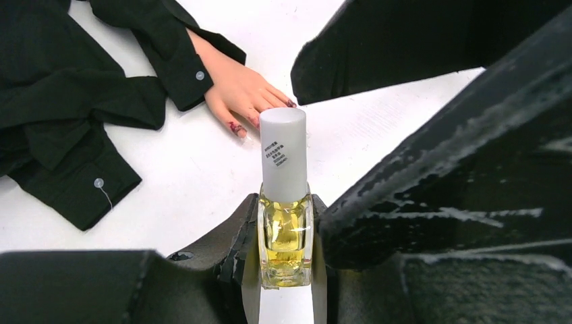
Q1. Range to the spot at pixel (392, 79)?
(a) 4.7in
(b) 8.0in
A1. (a) 4.7in

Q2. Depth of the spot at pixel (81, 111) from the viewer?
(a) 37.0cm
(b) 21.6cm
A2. (a) 37.0cm

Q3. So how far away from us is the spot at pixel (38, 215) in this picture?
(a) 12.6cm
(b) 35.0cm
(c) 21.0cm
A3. (b) 35.0cm

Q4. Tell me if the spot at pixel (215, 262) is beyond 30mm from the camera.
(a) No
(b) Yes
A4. (b) Yes

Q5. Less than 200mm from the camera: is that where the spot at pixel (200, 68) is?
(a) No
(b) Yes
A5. (a) No

